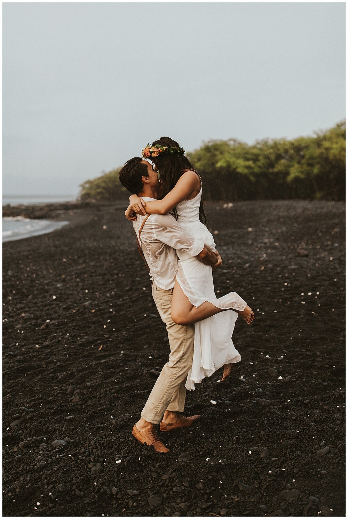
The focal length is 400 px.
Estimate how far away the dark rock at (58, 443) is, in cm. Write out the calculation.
Opposite edges: (51, 443), (66, 442)
Real size ≈ 13.7 cm
Size in pixels = √((66 − 51)² + (443 − 442)²) = 15 px
Distance from the camera = focal length × real size / size in pixels = 400 × 13.7 / 15 = 365.3 cm
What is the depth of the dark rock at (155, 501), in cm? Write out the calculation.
Opposite edges: (147, 500), (162, 500)
Real size ≈ 10.7 cm
Size in pixels = 162 − 147 = 15 px
Distance from the camera = focal length × real size / size in pixels = 400 × 10.7 / 15 = 285.3 cm
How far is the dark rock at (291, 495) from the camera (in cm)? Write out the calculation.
Opposite edges: (279, 495), (300, 493)
Real size ≈ 14.7 cm
Size in pixels = √((300 − 279)² + (495 − 493)²) = 21 px
Distance from the camera = focal length × real size / size in pixels = 400 × 14.7 / 21 = 280.0 cm
